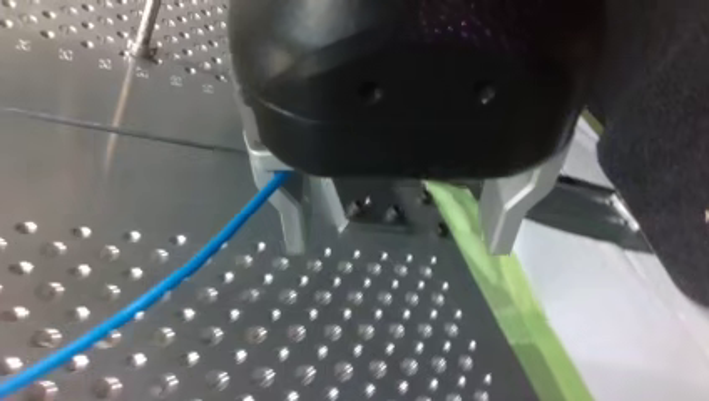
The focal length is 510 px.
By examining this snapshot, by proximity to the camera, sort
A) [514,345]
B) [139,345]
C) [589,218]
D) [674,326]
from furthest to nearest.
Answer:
1. [589,218]
2. [674,326]
3. [514,345]
4. [139,345]

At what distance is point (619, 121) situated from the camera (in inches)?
26.82

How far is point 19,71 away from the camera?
25.7 centimetres

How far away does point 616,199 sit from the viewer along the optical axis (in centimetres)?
59.3

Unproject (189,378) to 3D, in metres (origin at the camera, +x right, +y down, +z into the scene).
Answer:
(-0.066, 0.063, 0.198)

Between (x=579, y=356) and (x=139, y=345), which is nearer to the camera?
(x=139, y=345)

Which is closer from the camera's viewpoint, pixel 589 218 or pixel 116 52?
pixel 116 52

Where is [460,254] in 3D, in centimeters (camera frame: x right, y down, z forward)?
(6.8, 2.6, 34.5)

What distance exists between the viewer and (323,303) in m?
0.257

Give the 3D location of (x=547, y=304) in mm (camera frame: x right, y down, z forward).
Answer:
(133, 63, 362)

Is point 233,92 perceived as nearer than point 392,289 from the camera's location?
No

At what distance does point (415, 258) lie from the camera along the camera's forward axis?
1.045ft

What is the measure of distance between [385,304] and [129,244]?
13.2cm

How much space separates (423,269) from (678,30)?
1.787ft

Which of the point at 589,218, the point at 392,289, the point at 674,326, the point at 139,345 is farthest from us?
the point at 589,218

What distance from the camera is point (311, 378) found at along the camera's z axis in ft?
0.736

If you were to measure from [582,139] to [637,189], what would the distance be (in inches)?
4.40

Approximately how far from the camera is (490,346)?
300 millimetres

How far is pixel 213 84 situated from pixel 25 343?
20.4cm

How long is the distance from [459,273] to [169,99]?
0.209 meters

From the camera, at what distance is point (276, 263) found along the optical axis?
0.258 m

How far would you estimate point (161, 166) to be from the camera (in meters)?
0.264
